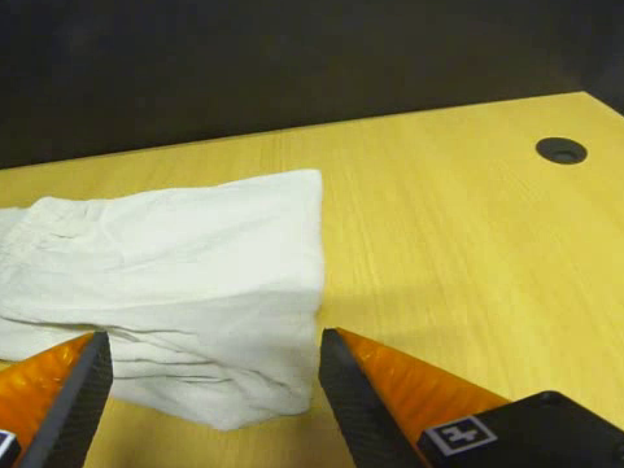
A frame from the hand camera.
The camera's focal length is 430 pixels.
A string stretched from the surface at (x=126, y=466) to the surface at (x=49, y=138) would measure 18 in.
For the surface at (x=126, y=466) versus the surface at (x=49, y=138), the deeper object is the surface at (x=49, y=138).
The z-distance from the camera to the surface at (x=65, y=188) is 17 in.
The camera's distance to the surface at (x=284, y=173) comes out to 15 in.
